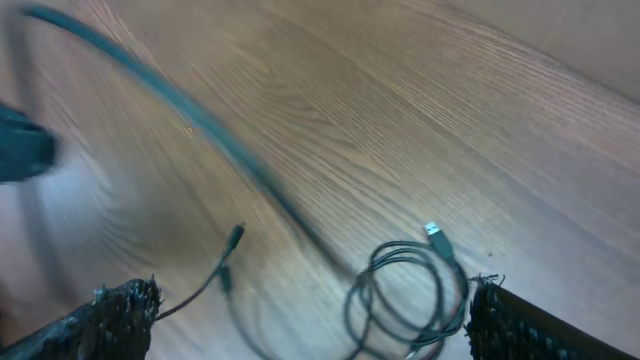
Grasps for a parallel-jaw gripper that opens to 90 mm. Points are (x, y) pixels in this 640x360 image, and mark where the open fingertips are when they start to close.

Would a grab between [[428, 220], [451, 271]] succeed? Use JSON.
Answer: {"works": true}

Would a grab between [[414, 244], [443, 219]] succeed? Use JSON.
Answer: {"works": true}

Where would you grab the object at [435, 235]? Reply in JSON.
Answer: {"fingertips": [[423, 251], [456, 238]]}

